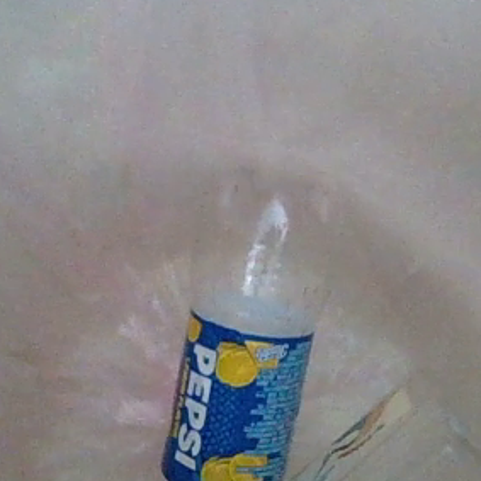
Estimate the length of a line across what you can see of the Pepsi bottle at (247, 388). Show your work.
Physical size ≈ 5.3 cm
Opposite edges: (179, 375), (299, 399)
Size in the image = √((299 - 179)² + (399 - 375)²) = 122 px
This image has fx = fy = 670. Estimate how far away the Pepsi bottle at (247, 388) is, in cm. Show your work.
Depth = focal length × physical size / size in the image = 670 × 5.3 / 122 = 29.1 cm
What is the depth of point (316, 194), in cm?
27.9
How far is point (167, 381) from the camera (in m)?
0.347
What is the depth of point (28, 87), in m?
0.204
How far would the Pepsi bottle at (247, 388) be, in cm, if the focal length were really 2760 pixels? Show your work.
Depth = focal length × physical size / size in the image = 2760 × 5.3 / 122 = 119.9 cm
